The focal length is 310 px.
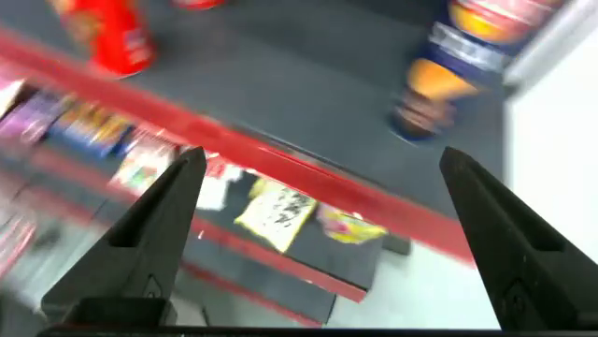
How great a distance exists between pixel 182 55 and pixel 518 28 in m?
0.335

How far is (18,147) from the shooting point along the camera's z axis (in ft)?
2.309

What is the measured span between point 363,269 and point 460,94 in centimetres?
54.0

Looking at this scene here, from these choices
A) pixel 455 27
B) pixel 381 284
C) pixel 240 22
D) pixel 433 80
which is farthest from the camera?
pixel 381 284

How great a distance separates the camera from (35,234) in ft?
3.551

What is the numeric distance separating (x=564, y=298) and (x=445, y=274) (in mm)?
1425

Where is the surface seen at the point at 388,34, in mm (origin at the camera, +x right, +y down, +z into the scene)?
(131, -197, 448)

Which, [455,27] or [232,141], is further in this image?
[232,141]

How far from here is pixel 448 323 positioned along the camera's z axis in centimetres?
119.7

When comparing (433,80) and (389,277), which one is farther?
(389,277)

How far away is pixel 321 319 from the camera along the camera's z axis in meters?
1.038

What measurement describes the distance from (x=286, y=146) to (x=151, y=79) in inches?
6.76

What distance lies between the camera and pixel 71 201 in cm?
93.9

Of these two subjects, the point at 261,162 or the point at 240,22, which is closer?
the point at 261,162

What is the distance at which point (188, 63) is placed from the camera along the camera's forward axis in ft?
1.189

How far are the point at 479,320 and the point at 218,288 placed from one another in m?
1.048

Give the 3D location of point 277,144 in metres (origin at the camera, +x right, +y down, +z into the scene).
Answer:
(-0.022, -0.025, 0.324)

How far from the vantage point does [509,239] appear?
0.271 feet

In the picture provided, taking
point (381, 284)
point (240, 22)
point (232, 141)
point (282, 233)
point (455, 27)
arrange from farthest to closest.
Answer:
point (381, 284) → point (282, 233) → point (240, 22) → point (232, 141) → point (455, 27)

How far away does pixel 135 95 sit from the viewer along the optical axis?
12.99 inches

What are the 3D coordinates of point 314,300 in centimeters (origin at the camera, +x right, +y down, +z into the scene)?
(5.3, 45.6, 106.5)

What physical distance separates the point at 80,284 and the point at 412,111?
1.029 ft

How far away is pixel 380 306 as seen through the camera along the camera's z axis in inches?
47.85
